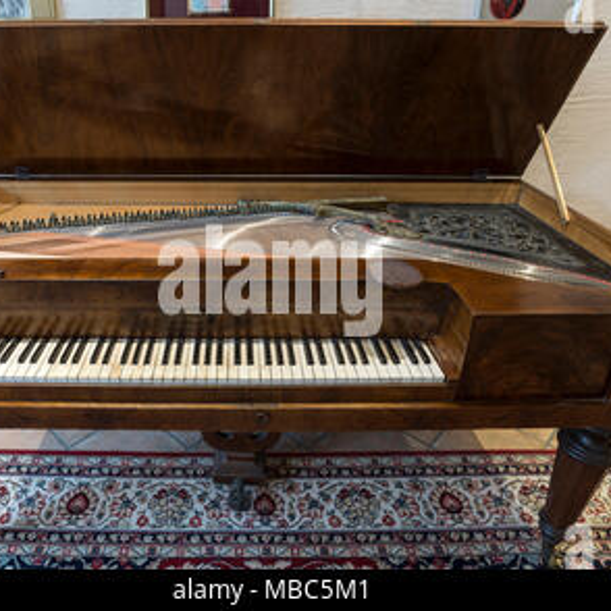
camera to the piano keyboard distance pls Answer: 1.33 m
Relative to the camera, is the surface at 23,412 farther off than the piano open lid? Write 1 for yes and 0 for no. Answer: 0
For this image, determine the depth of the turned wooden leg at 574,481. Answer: 1.48 m
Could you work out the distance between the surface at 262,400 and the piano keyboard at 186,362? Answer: 0.19 m
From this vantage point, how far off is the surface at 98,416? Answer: 1.32 m
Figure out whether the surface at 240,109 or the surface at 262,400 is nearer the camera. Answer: the surface at 262,400
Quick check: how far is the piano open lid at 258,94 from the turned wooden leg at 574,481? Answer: 1.25 m
